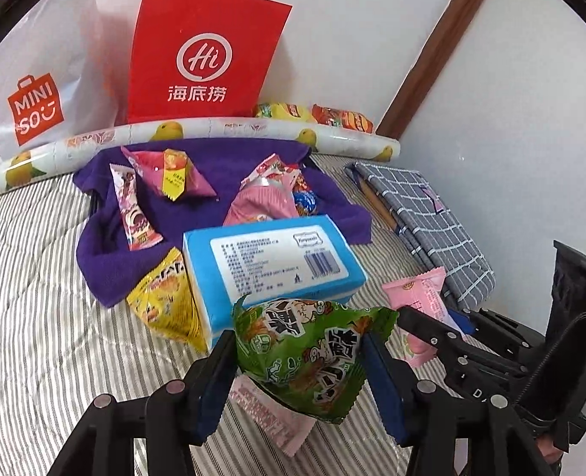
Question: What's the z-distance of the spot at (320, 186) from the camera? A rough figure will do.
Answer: It's about 39 cm away.

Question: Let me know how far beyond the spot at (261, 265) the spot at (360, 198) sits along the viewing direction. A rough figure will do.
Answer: Just about 26 cm.

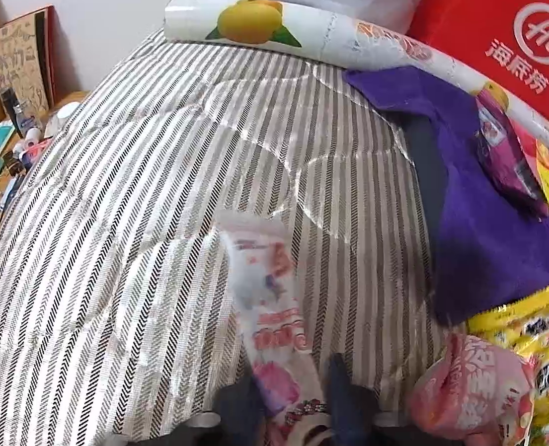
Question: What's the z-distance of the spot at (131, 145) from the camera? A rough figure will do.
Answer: It's about 17 cm away.

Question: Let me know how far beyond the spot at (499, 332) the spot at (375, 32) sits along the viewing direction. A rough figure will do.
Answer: Just about 10 cm.

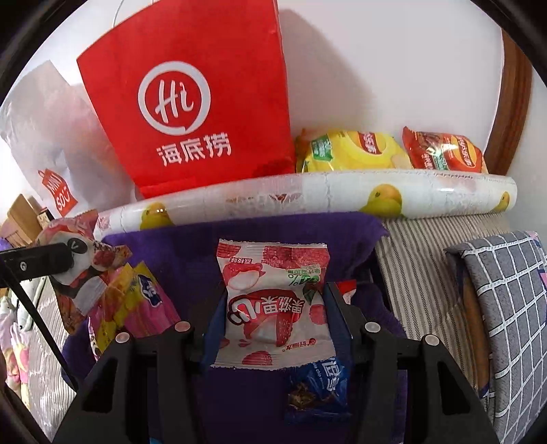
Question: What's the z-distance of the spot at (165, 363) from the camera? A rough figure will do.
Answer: It's about 5 cm away.

